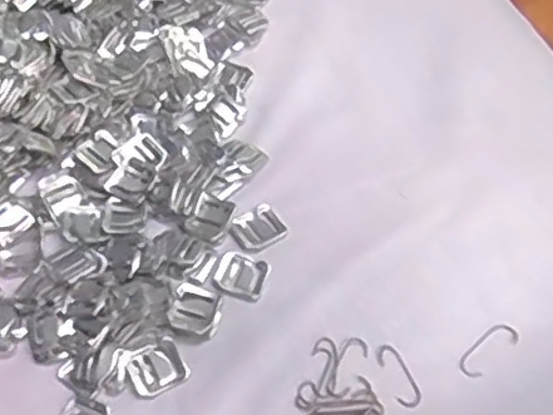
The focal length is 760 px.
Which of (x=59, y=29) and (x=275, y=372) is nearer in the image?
(x=275, y=372)

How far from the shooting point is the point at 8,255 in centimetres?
53.0

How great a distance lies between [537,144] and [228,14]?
11.41 inches

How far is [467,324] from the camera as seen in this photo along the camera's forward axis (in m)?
0.496

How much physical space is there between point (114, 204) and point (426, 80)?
272 millimetres

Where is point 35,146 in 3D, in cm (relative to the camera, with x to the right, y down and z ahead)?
(-18.0, -4.6, 57.1)

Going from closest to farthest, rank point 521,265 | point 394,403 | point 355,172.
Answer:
1. point 394,403
2. point 521,265
3. point 355,172

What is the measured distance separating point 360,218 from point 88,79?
245mm

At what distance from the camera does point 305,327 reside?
0.500 metres

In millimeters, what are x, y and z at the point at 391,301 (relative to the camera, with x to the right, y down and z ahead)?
(78, 63, 507)

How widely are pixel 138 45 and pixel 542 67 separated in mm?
336

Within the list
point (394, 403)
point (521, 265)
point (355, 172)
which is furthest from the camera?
point (355, 172)

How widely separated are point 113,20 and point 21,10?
7.3cm

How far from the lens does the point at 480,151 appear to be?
0.574 metres

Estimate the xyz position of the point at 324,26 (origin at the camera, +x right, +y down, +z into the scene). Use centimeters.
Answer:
(4.2, -16.0, 66.8)

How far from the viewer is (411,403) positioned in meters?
0.465

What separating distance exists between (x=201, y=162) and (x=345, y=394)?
0.677ft

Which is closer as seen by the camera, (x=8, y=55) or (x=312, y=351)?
(x=312, y=351)

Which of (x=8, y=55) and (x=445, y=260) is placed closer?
(x=445, y=260)

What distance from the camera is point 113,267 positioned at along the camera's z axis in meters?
0.515

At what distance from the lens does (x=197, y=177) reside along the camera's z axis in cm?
56.4

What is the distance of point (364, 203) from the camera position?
1.833ft

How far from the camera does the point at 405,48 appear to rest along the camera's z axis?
2.115 ft
